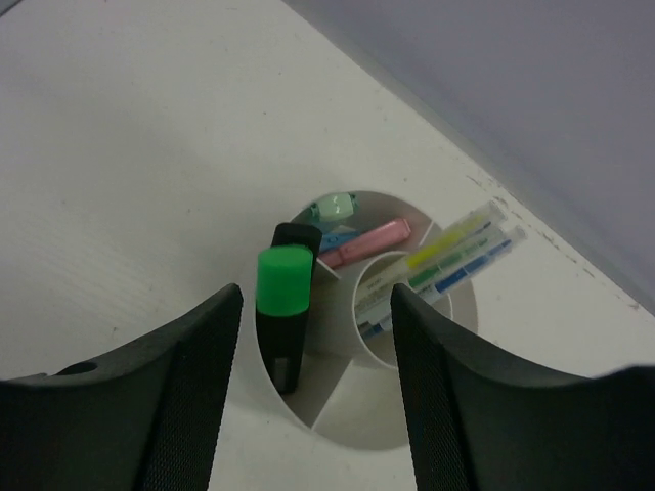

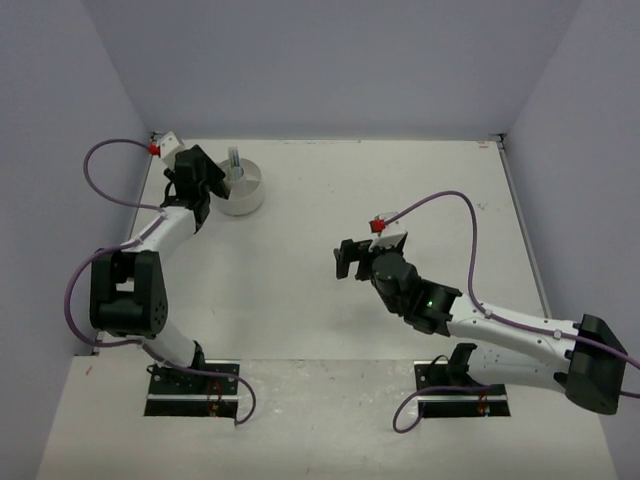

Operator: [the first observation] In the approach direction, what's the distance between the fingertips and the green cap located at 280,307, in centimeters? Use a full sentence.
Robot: The forward distance from the fingertips along the gripper's pointing direction to the green cap located at 280,307 is 2.7 cm.
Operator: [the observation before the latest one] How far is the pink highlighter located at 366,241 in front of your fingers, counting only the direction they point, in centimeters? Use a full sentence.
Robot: The forward offset of the pink highlighter located at 366,241 from the gripper's fingertips along the gripper's axis is 9.4 cm.
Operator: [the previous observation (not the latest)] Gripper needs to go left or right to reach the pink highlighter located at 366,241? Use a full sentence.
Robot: The pink highlighter located at 366,241 lies to the gripper's right.
